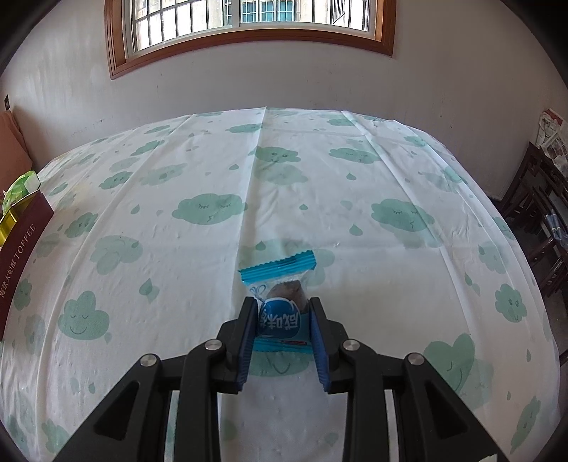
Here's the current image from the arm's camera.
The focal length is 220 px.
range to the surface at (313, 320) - 98 millimetres
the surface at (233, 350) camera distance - 74 millimetres
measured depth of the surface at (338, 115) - 401 millimetres
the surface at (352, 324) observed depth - 123 millimetres
